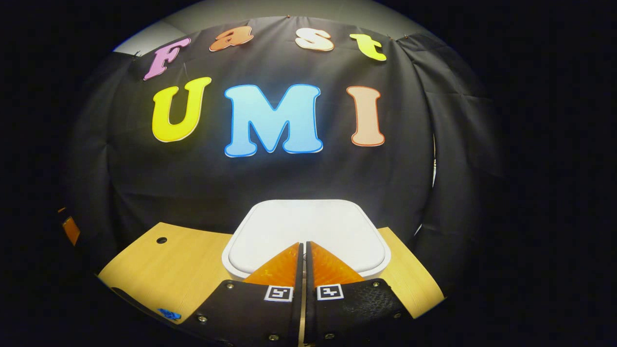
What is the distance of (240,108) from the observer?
0.463 metres

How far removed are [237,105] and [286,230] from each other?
0.495 m

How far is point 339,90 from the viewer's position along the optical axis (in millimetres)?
524

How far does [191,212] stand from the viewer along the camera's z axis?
495 millimetres

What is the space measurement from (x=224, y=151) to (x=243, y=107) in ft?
0.626

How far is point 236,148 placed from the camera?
492 millimetres

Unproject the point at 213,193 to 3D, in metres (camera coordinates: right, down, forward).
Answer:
(-0.359, 0.085, 0.503)

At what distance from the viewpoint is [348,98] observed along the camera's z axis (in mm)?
536

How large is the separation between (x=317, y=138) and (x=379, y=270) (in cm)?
49.6

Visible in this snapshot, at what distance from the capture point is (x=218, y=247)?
42.9cm

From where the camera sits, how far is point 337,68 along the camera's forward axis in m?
0.501

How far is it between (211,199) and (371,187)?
65.3cm

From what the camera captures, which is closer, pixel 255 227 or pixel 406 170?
pixel 255 227

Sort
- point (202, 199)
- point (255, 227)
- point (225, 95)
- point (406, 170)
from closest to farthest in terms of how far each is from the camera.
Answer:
point (255, 227)
point (225, 95)
point (202, 199)
point (406, 170)

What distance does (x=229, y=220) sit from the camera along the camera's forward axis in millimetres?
539

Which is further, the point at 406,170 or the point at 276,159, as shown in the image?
the point at 406,170

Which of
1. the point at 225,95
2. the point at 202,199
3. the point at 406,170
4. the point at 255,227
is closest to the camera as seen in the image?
the point at 255,227

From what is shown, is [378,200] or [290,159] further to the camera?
[378,200]

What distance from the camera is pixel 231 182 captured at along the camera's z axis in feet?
1.679

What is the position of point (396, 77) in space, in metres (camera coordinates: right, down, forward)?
(0.435, -0.543, 0.521)

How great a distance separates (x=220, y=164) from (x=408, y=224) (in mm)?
932

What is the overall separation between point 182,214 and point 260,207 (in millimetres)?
526

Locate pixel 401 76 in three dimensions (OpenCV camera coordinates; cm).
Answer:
(46.9, -55.9, 51.6)
